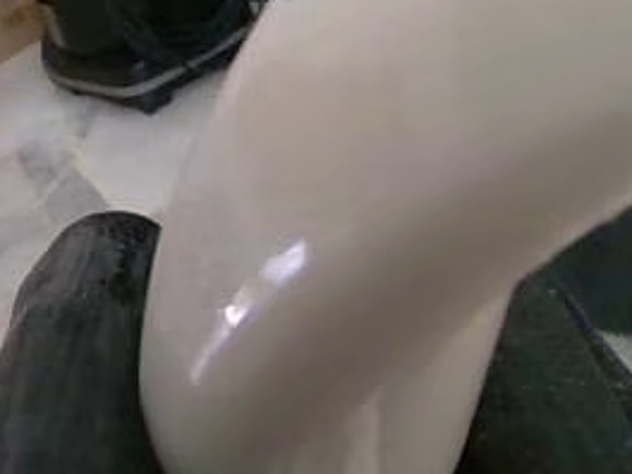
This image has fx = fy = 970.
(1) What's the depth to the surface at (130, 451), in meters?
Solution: It's about 0.064 meters away.
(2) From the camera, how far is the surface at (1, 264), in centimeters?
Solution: Close to 129.4 centimeters.
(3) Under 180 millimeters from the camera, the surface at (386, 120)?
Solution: yes
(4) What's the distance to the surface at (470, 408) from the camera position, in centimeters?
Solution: The camera is 7.0 centimeters from the surface at (470, 408).
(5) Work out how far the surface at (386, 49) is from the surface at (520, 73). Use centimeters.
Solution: It's about 1.1 centimeters.
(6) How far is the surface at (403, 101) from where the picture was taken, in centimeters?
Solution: Close to 7.8 centimeters.
